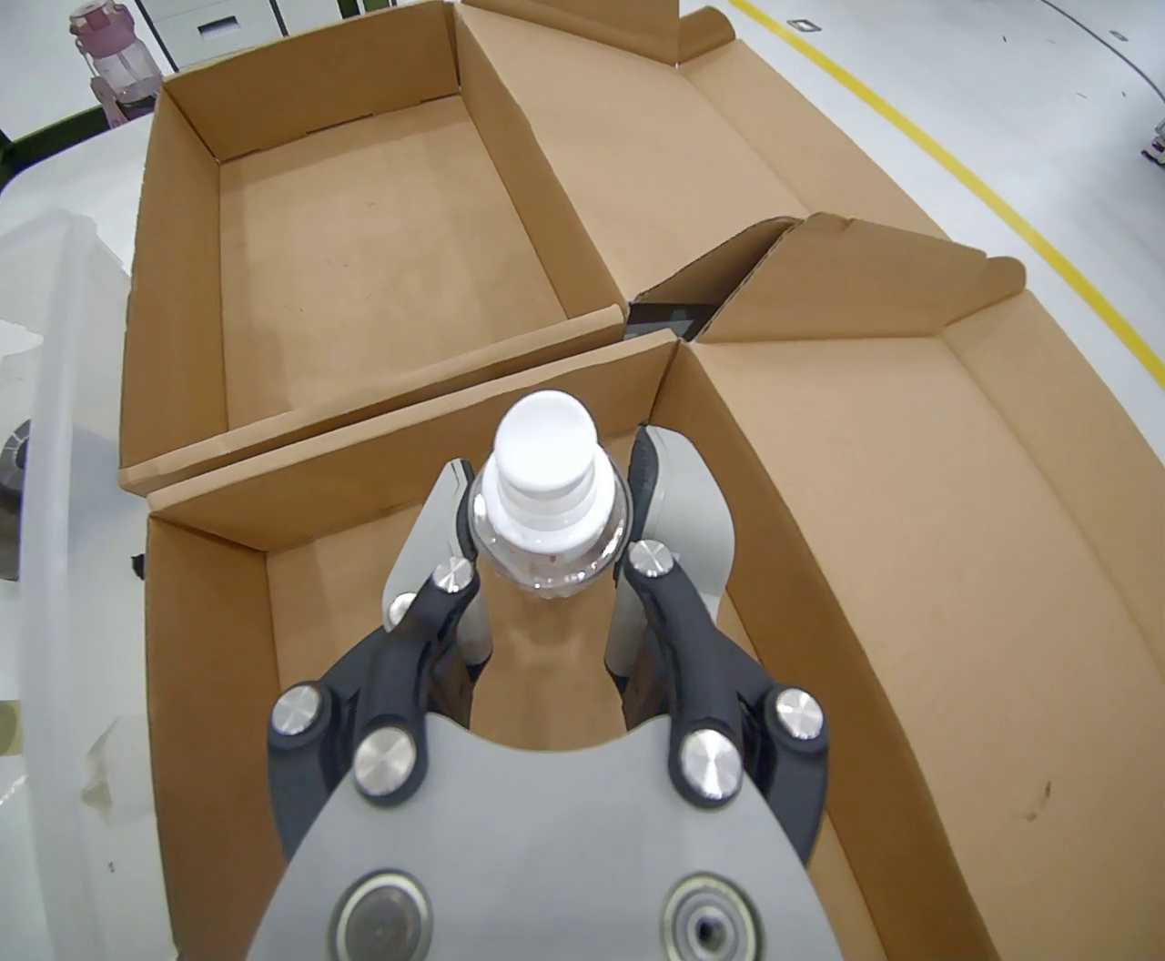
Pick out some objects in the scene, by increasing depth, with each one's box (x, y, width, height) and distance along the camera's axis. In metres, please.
- brown cardboard box: [147, 215, 1018, 746]; 0.167 m
- brown cardboard box: [119, 0, 819, 493]; 0.292 m
- white drawer cabinet: [143, 0, 140, 70]; 1.130 m

